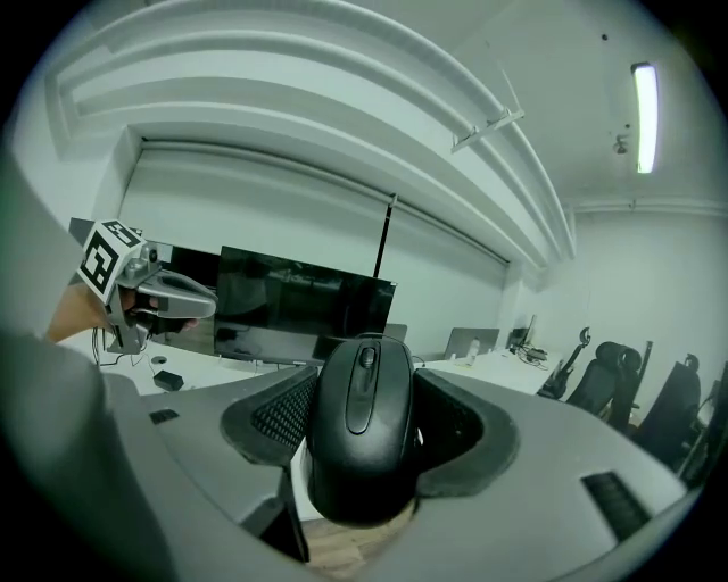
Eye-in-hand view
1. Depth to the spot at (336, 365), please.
93 mm
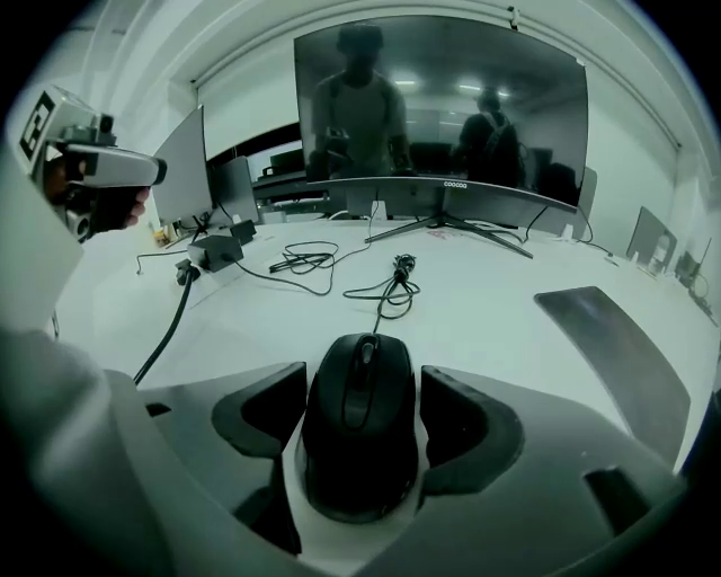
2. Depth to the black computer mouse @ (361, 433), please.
73 mm
